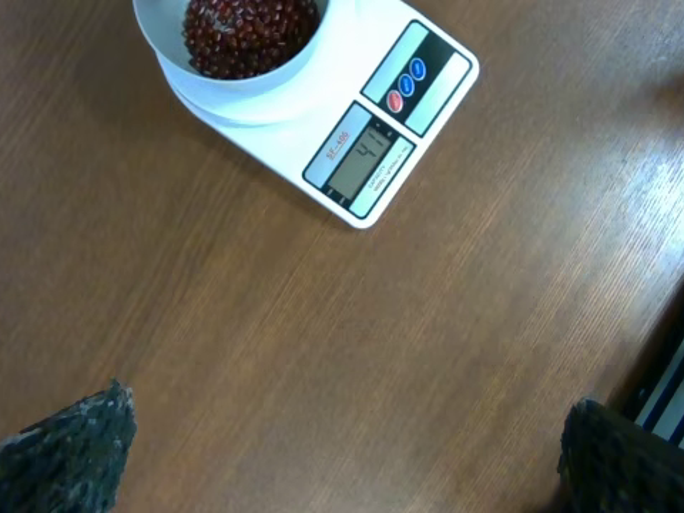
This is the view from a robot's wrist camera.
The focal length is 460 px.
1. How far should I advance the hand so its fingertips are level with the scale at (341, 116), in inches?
Only counting the approach direction, the scale at (341, 116) is forward of the fingertip plane by 10.7 inches.
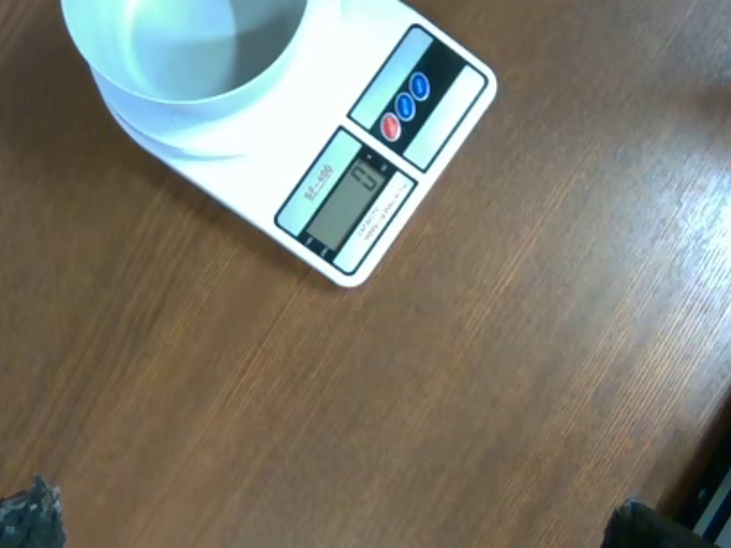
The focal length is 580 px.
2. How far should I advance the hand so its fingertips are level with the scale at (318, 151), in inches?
Only counting the approach direction, the scale at (318, 151) is forward of the fingertip plane by 10.6 inches.
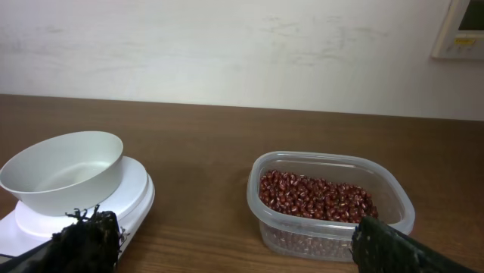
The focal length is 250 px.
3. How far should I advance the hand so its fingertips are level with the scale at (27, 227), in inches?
Only counting the approach direction, the scale at (27, 227) is forward of the fingertip plane by 4.7 inches.
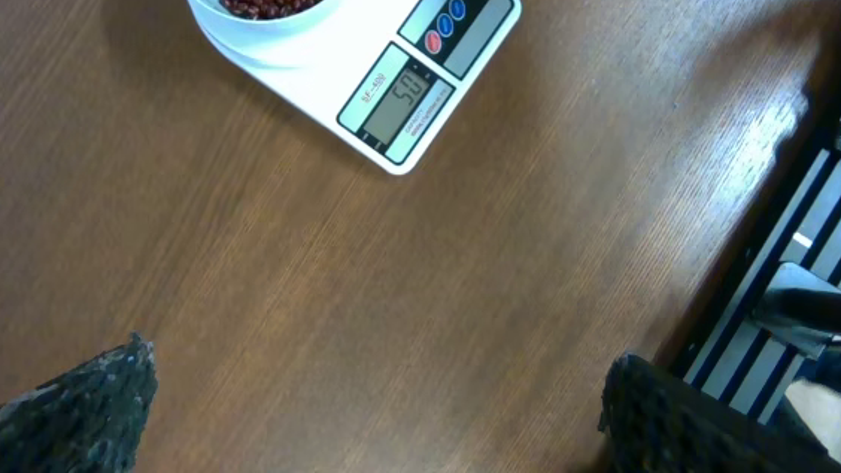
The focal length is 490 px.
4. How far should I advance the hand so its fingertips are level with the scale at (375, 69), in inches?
Only counting the approach direction, the scale at (375, 69) is forward of the fingertip plane by 10.6 inches.
